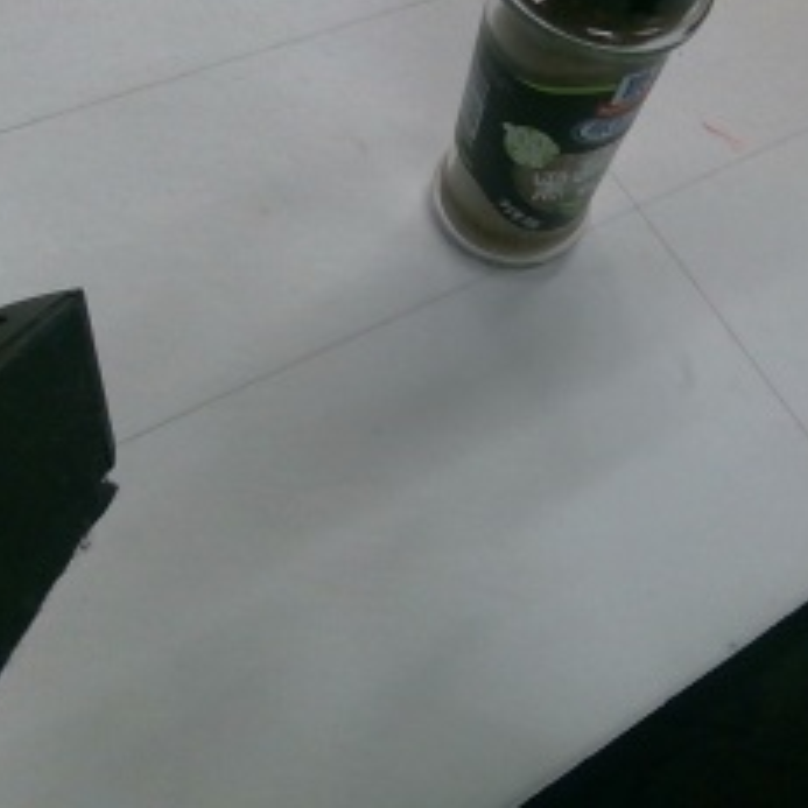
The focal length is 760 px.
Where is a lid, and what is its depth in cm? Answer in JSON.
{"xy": [624, 8], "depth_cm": 12.9}
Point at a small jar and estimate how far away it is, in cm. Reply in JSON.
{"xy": [582, 33], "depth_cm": 13.0}
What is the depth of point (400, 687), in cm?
15.7
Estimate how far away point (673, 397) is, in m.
0.192
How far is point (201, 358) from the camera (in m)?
0.179
